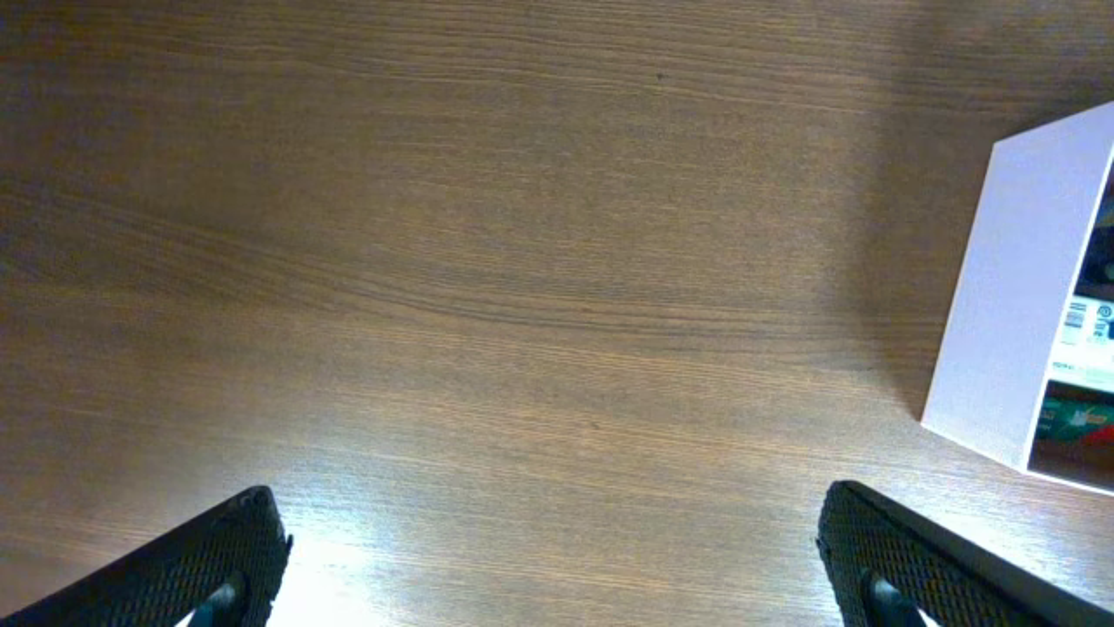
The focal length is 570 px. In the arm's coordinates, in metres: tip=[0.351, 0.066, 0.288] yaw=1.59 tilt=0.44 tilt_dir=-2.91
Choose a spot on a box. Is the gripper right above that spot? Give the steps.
Box: pixel (996, 380)
Where the gripper would land: (601, 351)
Offset right in the image: about 0.222 m
Offset up in the image: about -0.007 m
Image right, in the arm's axes = (cos(yaw), sin(yaw)) = (cos(1.59), sin(1.59)) = (-0.019, 1.000)
Image up, in the arm's axes = (-sin(yaw), cos(yaw)) = (-1.000, -0.019)
Move = offset right * image right + offset up * image up = 0.222 * (-0.019, 1.000) + (-0.007) * (-1.000, -0.019) = (0.003, 0.222) m
Target = tip + move = (0.351, 0.066) + (0.003, 0.222) = (0.354, 0.288) m
Distance to move = sqrt(0.003^2 + 0.222^2) = 0.222 m
Lined up (within 0.02 m)? 0.222 >= 0.02, so no
